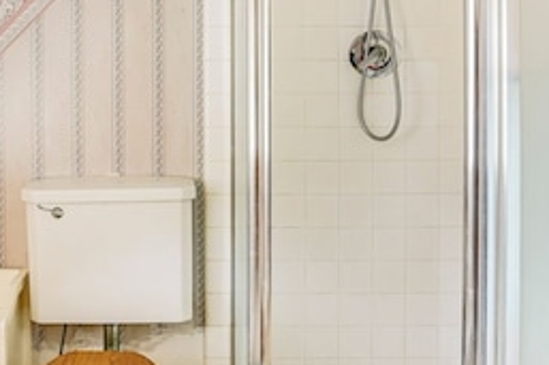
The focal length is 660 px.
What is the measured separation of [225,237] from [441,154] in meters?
0.75

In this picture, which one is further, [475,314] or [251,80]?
[251,80]

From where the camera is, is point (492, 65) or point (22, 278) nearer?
point (492, 65)

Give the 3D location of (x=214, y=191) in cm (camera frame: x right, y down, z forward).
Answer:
(-21, 3, 221)

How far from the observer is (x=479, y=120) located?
117 centimetres

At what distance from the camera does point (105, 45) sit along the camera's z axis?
82.9 inches

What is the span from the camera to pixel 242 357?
2.10 metres

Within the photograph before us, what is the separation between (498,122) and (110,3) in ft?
4.51

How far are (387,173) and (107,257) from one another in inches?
36.7

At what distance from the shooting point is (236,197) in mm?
2164

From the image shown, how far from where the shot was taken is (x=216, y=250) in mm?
2242

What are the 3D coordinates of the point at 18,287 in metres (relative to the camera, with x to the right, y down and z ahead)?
(-0.79, 0.32, 1.96)

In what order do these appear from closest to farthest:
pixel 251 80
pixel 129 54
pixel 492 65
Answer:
1. pixel 492 65
2. pixel 251 80
3. pixel 129 54

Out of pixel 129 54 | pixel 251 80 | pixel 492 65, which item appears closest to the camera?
pixel 492 65

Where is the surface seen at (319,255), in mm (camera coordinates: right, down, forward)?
(132, 228, 2241)

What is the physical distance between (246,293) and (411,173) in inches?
27.1

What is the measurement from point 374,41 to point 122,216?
971 millimetres

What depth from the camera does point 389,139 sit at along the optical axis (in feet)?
7.27

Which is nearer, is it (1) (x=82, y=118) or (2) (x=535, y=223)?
(2) (x=535, y=223)

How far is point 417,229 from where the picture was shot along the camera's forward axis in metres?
2.26

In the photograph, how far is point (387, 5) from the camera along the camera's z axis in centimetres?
214

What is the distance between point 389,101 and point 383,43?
0.19 metres

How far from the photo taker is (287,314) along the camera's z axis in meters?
2.25
